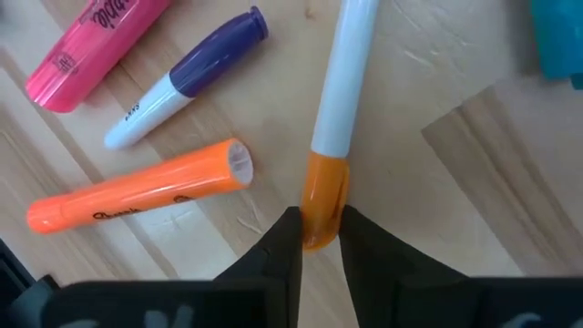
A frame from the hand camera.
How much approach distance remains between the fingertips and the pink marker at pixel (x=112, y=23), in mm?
12 mm
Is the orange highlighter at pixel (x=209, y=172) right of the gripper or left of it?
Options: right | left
left
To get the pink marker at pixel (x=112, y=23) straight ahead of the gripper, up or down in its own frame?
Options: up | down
up
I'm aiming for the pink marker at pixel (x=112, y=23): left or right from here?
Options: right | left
left
